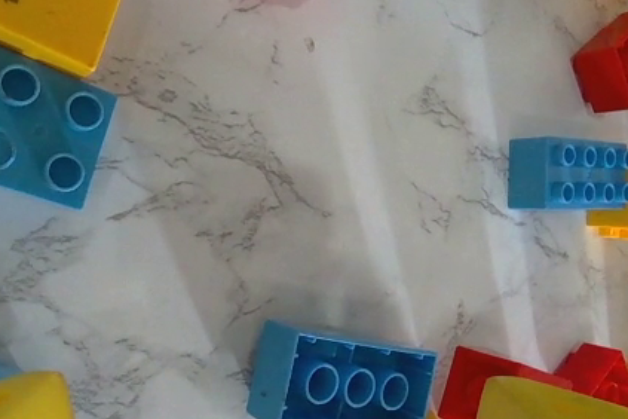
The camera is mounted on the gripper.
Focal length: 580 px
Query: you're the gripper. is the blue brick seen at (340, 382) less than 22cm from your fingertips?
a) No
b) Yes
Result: b)
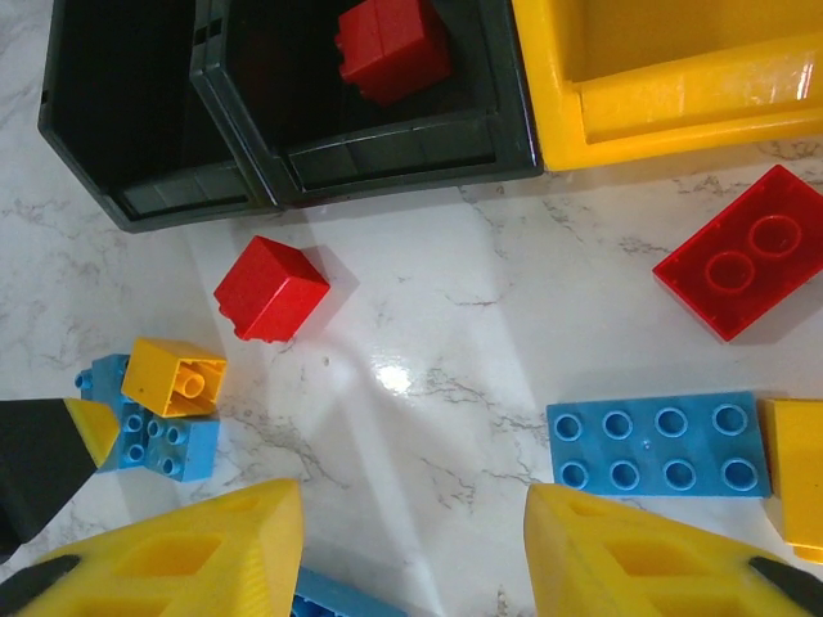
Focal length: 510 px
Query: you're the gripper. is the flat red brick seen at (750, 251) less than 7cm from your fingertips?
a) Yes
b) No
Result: b)
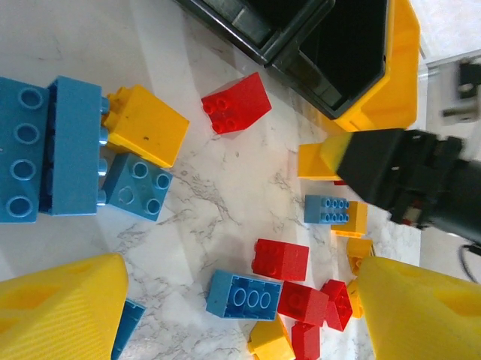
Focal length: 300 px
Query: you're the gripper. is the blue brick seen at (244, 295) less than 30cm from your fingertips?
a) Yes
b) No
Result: a)
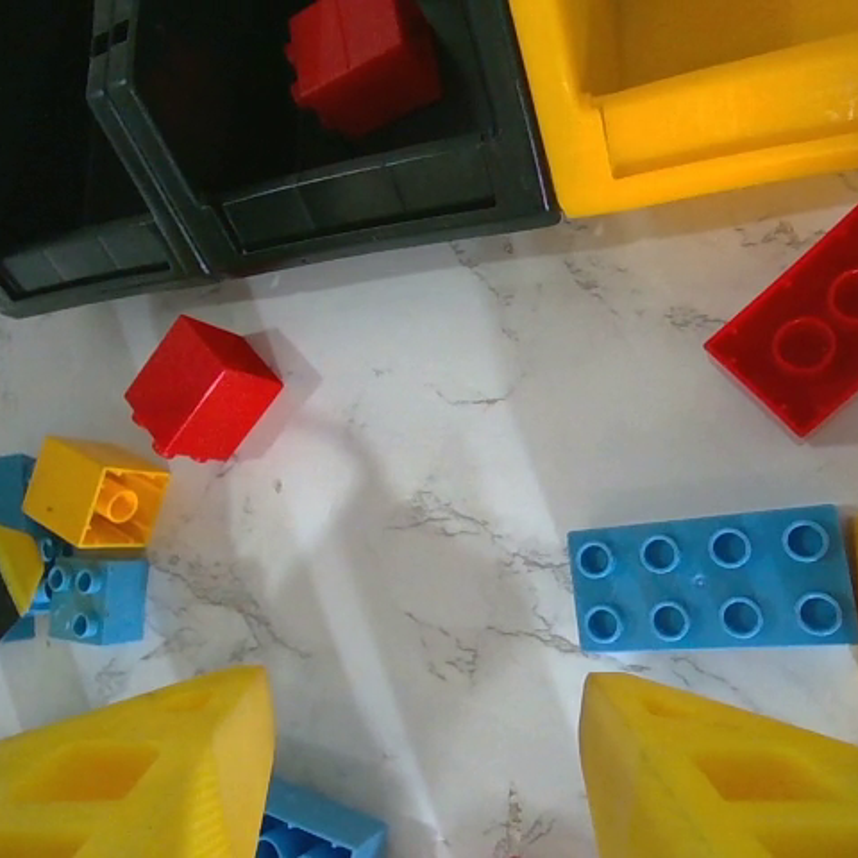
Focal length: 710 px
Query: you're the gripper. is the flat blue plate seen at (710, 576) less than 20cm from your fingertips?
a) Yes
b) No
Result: a)
